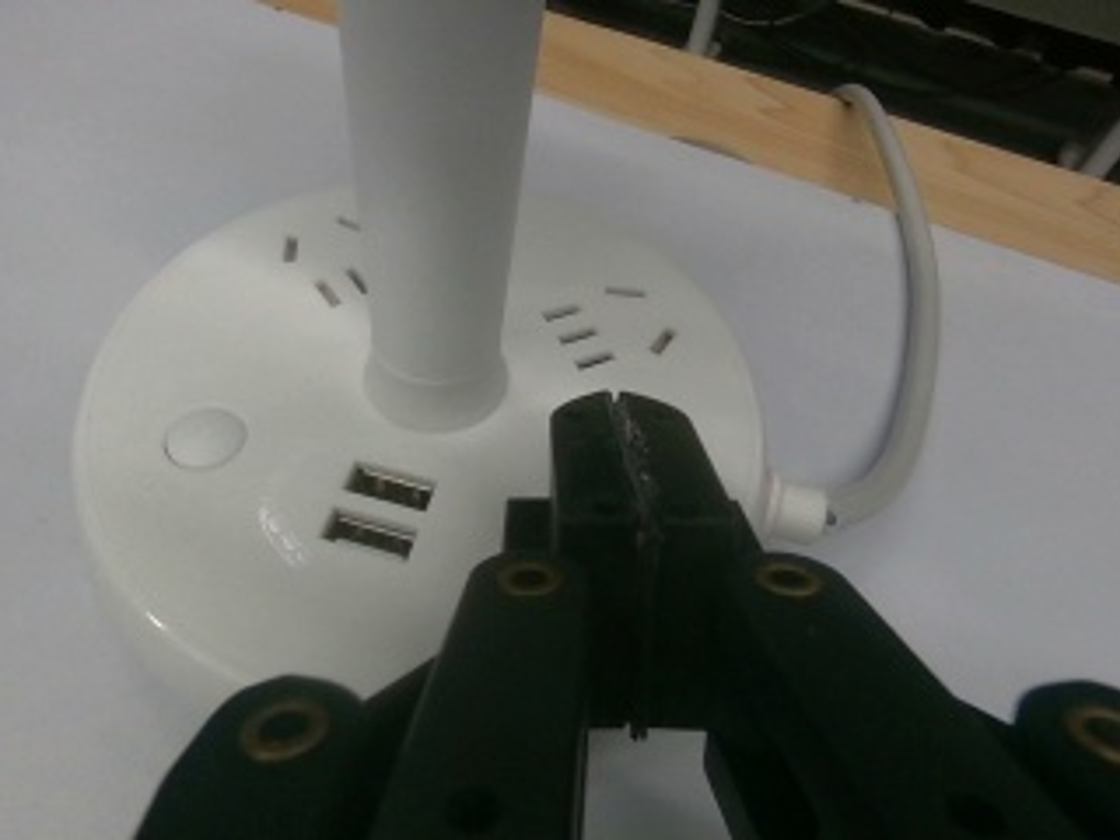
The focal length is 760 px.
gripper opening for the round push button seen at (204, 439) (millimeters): 12
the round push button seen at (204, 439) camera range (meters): 0.119
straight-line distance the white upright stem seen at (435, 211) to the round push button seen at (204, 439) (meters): 0.055
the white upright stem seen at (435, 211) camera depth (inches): 3.7
